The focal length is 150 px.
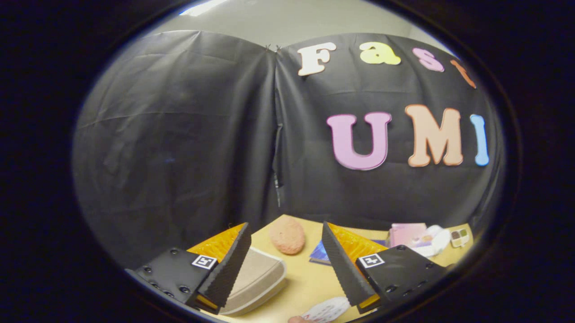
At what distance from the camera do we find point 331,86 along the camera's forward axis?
2.359 ft

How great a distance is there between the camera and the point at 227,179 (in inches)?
26.81

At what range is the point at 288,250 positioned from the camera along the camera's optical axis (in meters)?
0.434

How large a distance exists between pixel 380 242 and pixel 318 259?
0.255 m

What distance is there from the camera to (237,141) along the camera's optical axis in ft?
2.368

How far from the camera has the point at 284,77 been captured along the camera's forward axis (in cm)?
87.2

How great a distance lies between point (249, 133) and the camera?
0.792m

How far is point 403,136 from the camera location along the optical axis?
536 millimetres

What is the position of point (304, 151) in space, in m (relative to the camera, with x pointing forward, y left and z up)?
(0.857, -0.074, 0.107)

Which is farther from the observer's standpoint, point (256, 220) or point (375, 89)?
point (256, 220)

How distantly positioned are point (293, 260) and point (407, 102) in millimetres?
942

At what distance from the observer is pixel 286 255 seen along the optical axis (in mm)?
453

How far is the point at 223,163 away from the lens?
664mm

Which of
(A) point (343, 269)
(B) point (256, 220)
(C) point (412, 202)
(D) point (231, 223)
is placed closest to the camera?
(A) point (343, 269)

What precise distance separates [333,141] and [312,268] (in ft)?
2.235

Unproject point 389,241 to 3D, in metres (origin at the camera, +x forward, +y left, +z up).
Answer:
(0.395, -0.368, -0.320)

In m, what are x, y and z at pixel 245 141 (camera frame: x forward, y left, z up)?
(0.777, 0.253, 0.167)

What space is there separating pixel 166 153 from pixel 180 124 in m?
0.158

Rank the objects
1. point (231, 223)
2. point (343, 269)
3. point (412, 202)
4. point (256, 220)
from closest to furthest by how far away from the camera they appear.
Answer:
point (343, 269) → point (412, 202) → point (231, 223) → point (256, 220)

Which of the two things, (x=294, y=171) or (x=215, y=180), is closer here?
(x=215, y=180)

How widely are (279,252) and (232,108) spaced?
80.8 cm

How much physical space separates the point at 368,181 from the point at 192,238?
0.941m

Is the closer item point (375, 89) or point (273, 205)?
point (375, 89)
